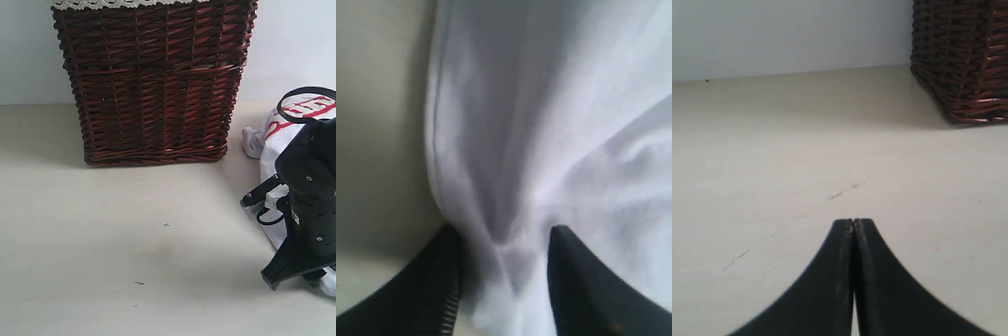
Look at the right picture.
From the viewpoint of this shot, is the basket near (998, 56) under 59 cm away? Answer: Yep
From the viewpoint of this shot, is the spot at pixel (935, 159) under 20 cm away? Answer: Nope
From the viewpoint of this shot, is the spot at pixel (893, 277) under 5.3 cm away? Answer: Nope
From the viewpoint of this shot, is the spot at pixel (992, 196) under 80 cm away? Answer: Yep
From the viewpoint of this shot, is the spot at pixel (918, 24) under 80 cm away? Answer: Yep
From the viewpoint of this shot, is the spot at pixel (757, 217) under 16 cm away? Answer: Nope
